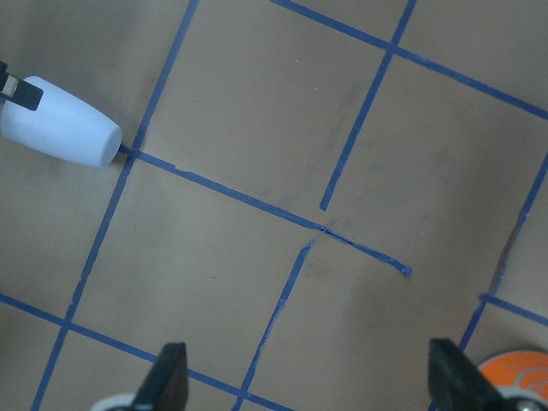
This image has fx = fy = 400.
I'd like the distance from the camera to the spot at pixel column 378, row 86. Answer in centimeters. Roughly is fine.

49 centimeters

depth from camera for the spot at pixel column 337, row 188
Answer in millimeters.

496 millimeters

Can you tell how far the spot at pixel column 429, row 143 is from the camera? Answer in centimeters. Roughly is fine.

49 centimeters

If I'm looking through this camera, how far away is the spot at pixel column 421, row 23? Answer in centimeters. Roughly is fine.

48 centimeters

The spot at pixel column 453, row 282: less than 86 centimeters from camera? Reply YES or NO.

YES

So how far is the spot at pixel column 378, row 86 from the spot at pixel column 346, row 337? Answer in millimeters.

318 millimeters

